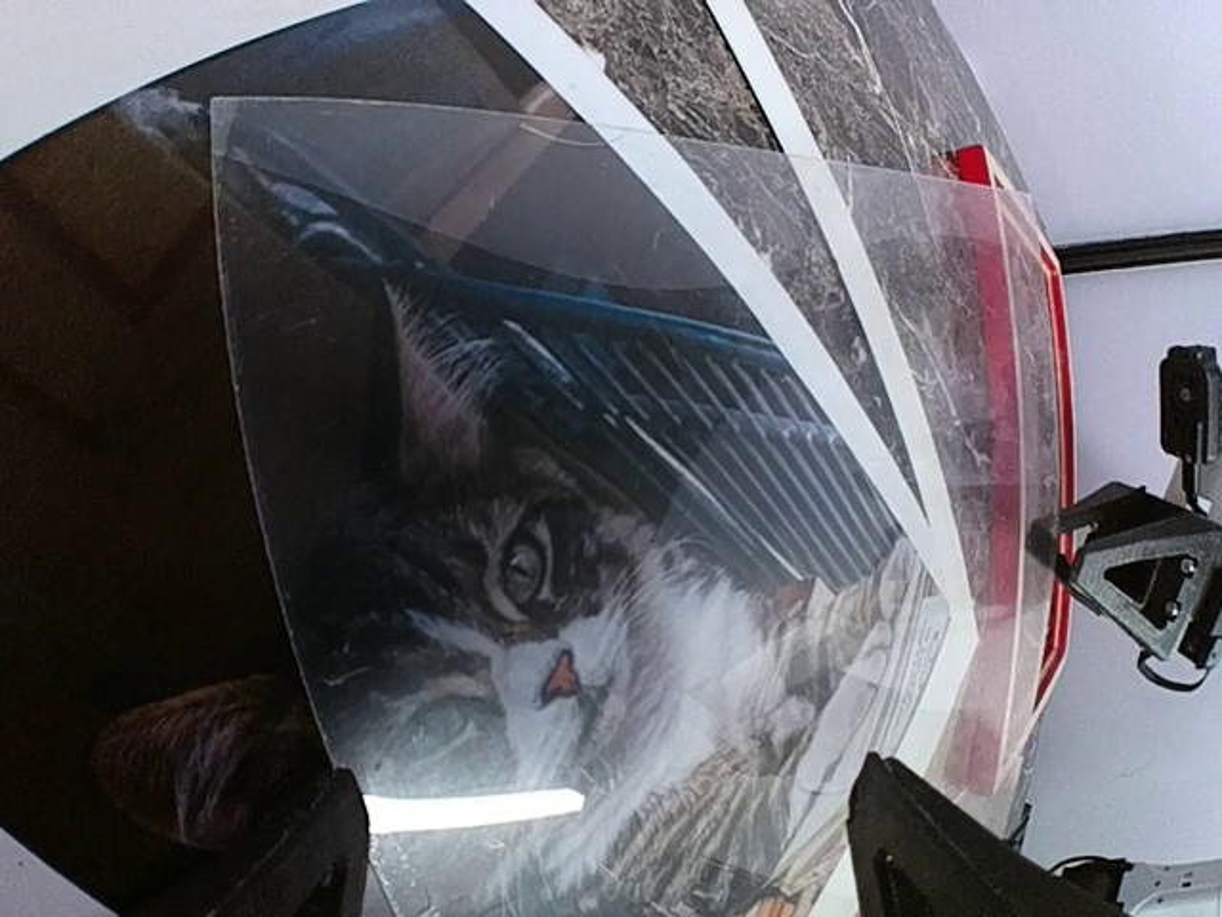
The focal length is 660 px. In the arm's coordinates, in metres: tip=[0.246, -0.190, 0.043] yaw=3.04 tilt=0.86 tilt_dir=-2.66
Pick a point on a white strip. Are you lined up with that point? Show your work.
White strip: pixel (732, 249)
Spot straight below the gripper: (495, 748)
Error right in the image ≈ 0.075 m
Error up in the image ≈ 0.110 m
Image right, in the arm's axes = (cos(yaw), sin(yaw)) = (cos(3.04), sin(3.04)) = (-0.995, 0.101)
Image up, in the arm's axes = (-sin(yaw), cos(yaw)) = (-0.101, -0.995)
Move = error right × image right + error up × image up = 0.075 × (-0.995, 0.101) + 0.110 × (-0.101, -0.995) = (-0.086, -0.102) m
Target = tip + move = (0.246, -0.190) + (-0.086, -0.102) = (0.160, -0.292) m
Distance to move = √((-0.086)² + (-0.102)²) = 0.133 m
Lined up (within 0.02 m)? 0.133 ≥ 0.02, so no
